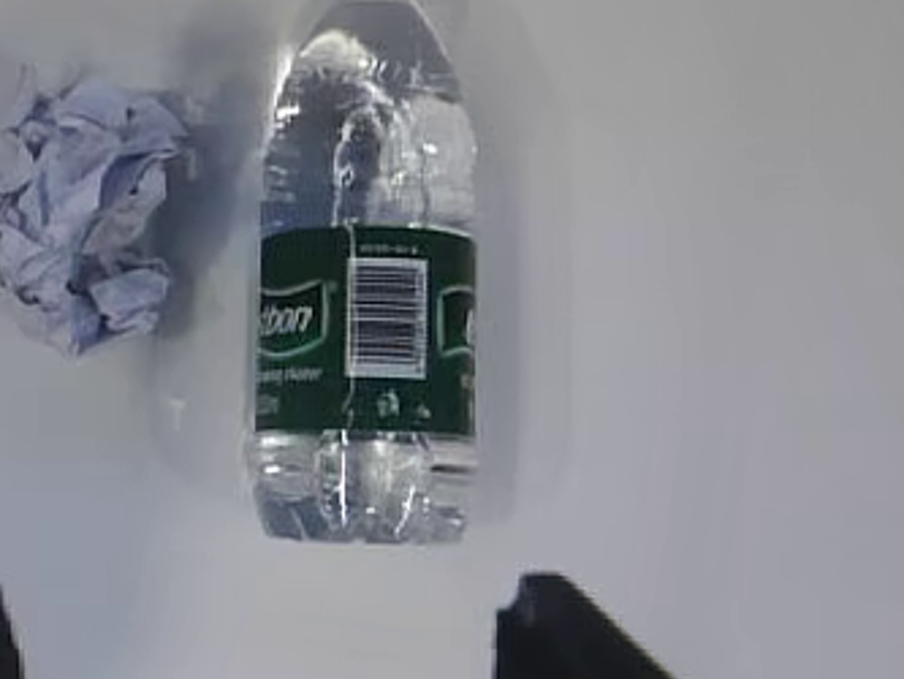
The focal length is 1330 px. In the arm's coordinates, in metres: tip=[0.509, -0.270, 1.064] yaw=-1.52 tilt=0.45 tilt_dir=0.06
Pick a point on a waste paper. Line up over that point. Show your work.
Waste paper: at (82, 213)
Where the gripper would land: (238, 446)
Gap right in the picture ~ -0.039 m
Gap up in the picture ~ 0.063 m
Picture right, in the arm's axes = (cos(yaw), sin(yaw)) = (cos(-1.52), sin(-1.52)) = (0.051, -0.999)
Picture up, in the arm's axes = (-sin(yaw), cos(yaw)) = (0.999, 0.051)
Move = gap right * picture right + gap up * picture up = -0.039 * (0.051, -0.999) + 0.063 * (0.999, 0.051) = (0.061, 0.042) m
Target = tip + move = (0.509, -0.270) + (0.061, 0.042) = (0.570, -0.228) m
Length of the move = sqrt(0.061**2 + 0.042**2) = 0.074 m
Lined up before moving (within 0.02 m)? 0.074 >= 0.02, so no
